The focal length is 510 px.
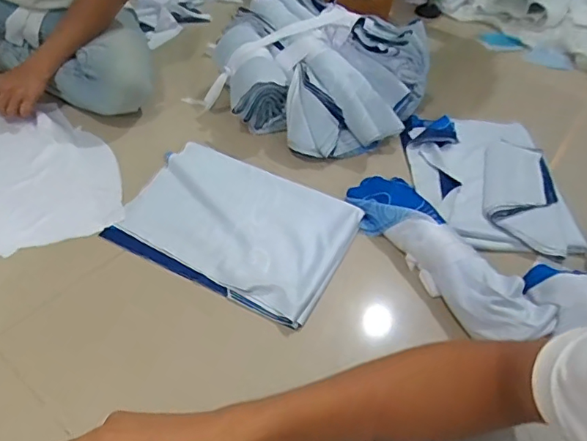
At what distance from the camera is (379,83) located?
114.1 centimetres

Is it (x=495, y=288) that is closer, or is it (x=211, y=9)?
(x=495, y=288)

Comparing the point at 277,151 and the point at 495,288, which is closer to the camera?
the point at 495,288

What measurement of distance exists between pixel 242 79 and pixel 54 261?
1.798 ft

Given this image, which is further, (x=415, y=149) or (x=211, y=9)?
(x=211, y=9)

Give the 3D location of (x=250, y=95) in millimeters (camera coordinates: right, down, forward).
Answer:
(-90, -263, 1059)

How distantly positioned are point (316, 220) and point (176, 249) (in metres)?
0.26

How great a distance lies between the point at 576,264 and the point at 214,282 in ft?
2.16

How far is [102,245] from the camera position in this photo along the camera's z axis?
86.4cm

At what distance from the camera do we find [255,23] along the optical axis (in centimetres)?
115.8

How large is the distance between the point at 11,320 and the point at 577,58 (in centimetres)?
174.5

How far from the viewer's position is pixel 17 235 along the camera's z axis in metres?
0.88

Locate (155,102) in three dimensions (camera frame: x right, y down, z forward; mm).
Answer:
(-322, -274, 1160)

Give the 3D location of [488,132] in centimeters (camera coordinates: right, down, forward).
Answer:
(45.6, -20.6, 121.8)

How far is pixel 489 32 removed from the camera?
1691 mm

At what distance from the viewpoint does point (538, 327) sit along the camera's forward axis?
764 mm

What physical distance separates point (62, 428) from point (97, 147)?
1.935ft

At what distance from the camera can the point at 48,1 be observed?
120.1 cm

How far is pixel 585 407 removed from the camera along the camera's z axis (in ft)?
1.10

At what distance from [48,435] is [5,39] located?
3.293ft

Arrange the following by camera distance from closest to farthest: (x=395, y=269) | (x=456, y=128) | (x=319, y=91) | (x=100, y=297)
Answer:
1. (x=100, y=297)
2. (x=395, y=269)
3. (x=319, y=91)
4. (x=456, y=128)

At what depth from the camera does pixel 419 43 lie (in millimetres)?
1127

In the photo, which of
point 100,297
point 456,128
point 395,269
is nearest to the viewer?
point 100,297
